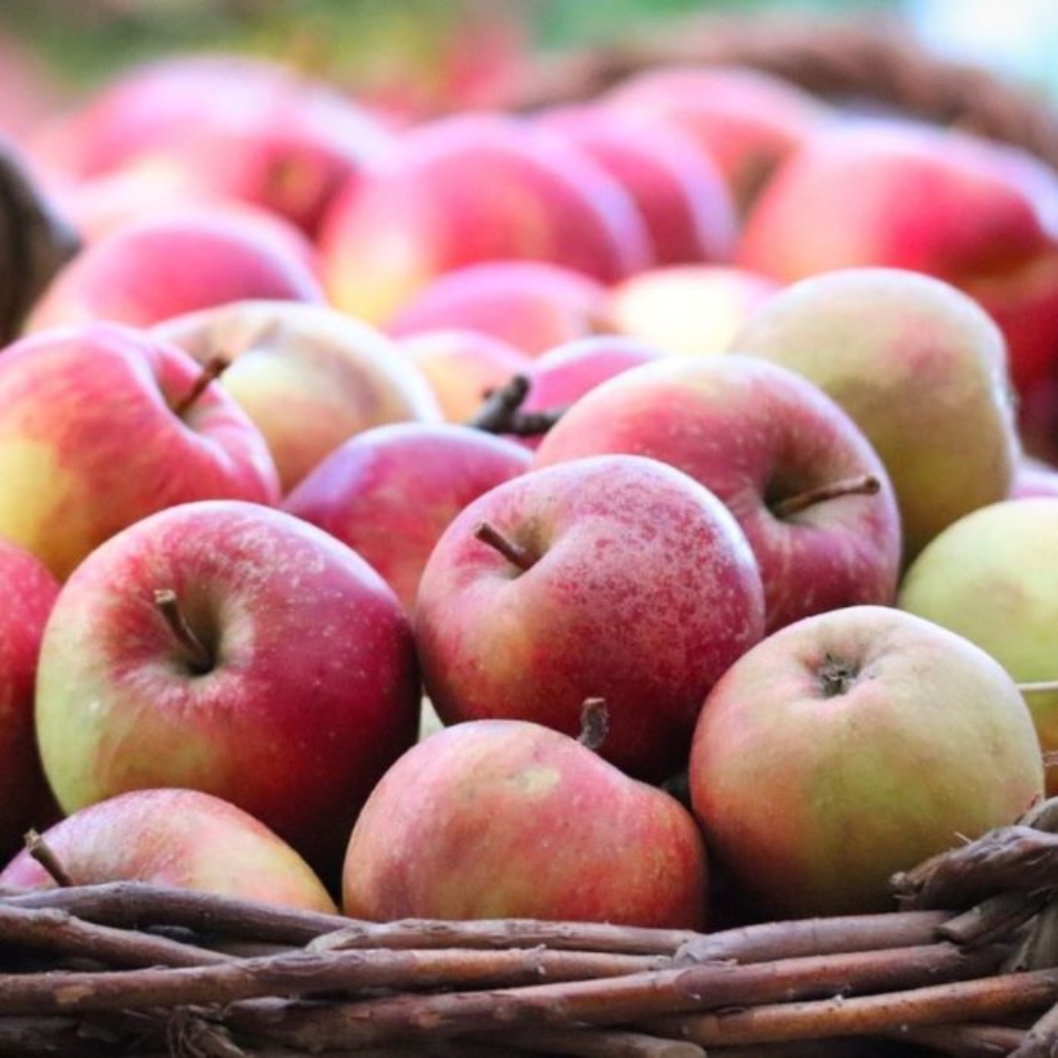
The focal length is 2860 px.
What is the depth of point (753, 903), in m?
0.520
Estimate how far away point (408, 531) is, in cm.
60.7
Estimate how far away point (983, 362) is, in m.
0.641
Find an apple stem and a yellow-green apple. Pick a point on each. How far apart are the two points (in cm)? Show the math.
Apple stem: at (828, 494), depth ≈ 57.5 cm
Yellow-green apple: at (227, 672), depth ≈ 53.9 cm
Offset across the image ≈ 12.2 cm
Depth offset = 57.5 - 53.9 = 3.6 cm
Straight-line distance = sqrt(offset across the image^2 + depth offset^2) = sqrt(12.2^2 + 3.6^2) = 12.7 cm
